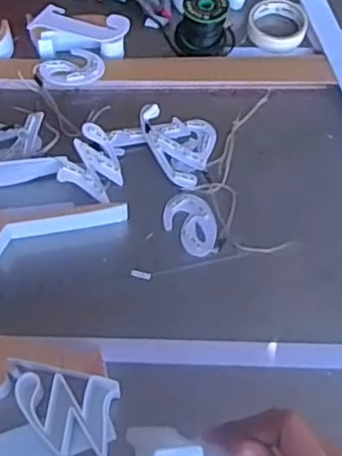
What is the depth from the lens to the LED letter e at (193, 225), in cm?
83.5
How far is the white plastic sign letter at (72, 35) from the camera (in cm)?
94.8
